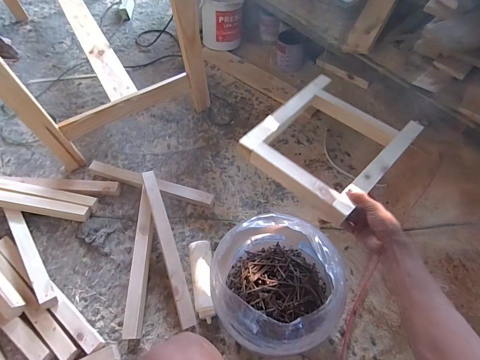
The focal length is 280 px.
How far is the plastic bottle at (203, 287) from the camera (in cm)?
73.6
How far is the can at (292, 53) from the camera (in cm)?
114.6
